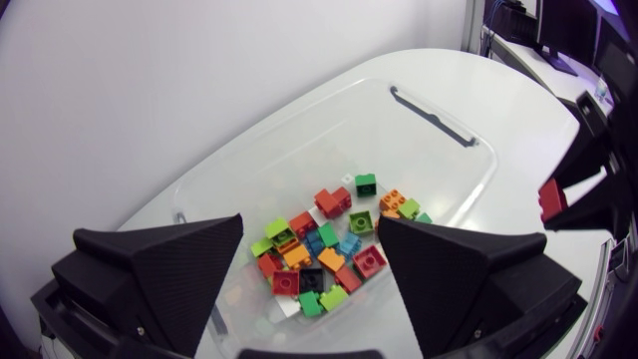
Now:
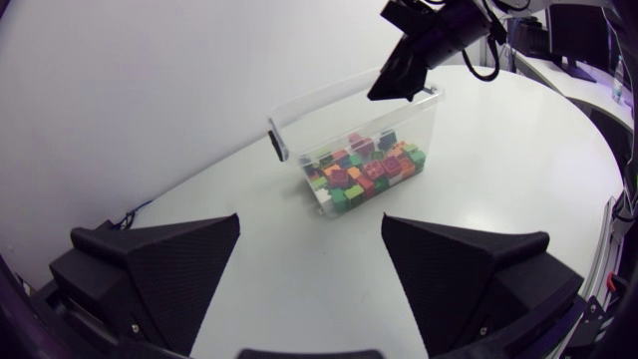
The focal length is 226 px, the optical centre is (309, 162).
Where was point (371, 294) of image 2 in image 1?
out of view
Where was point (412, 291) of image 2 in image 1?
on the gripper
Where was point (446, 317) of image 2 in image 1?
on the gripper
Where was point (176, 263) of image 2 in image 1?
on the gripper
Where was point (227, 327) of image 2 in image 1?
out of view
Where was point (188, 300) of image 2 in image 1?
on the gripper
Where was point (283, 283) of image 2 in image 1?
out of view
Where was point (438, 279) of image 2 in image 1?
on the gripper
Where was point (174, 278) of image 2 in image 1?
on the gripper
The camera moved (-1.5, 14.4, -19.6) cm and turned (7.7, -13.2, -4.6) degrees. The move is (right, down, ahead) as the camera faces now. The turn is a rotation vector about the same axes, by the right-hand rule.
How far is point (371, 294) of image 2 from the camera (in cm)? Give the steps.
Match in image 1: out of view, so can't triangulate
Depth ≈ 28.0 cm
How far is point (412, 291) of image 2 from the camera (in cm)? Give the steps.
Match in image 1: it moves with the camera, so can't triangulate
Depth ≈ 7.2 cm
